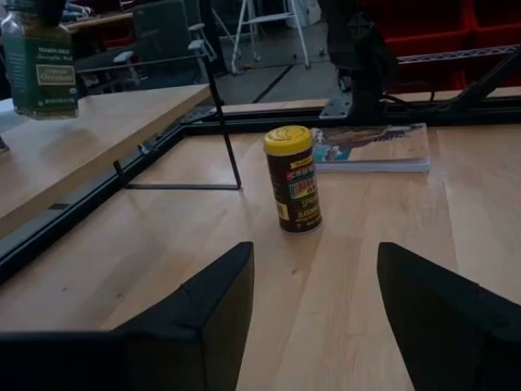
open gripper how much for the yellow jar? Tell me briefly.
The yellow jar: about 0.04 m.

